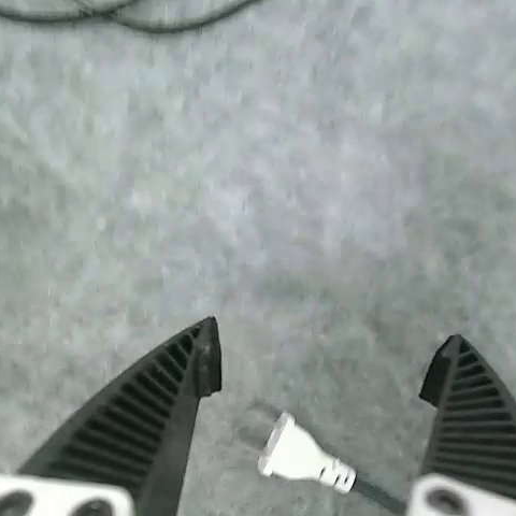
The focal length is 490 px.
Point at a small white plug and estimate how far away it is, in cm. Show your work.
Position in the image: (291, 456)
Opposite edges: (268, 440), (352, 484)
Apparent span = sqrt((352 - 268)^2 + (484 - 440)^2) = 95 px
Real span: about 4.2 cm
Distance from the camera = focal length * real span / apparent span = 490 * 4.2 / 95 = 21.7 cm
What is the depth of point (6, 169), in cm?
21.2
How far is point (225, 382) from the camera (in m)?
0.210
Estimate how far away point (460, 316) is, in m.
0.227
